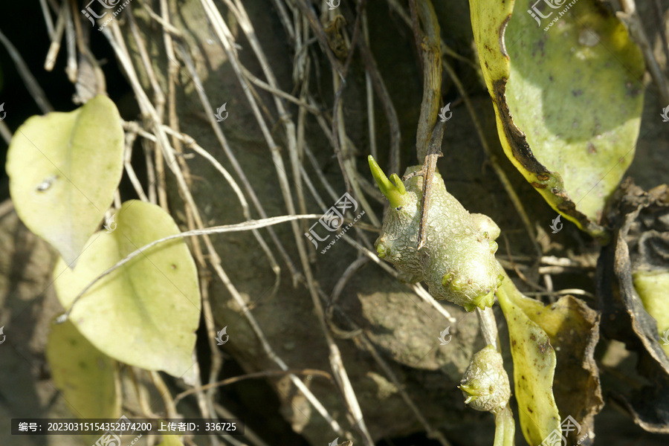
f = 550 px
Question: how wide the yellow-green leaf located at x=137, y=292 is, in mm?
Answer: approximately 35 millimeters

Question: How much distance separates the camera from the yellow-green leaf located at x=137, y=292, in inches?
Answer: approximately 5.8 inches

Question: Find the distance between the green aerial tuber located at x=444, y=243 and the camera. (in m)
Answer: approximately 0.113 meters

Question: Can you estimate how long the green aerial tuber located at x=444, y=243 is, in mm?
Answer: approximately 40 millimeters

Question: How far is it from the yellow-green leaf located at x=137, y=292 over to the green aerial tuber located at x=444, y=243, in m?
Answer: approximately 0.085 meters

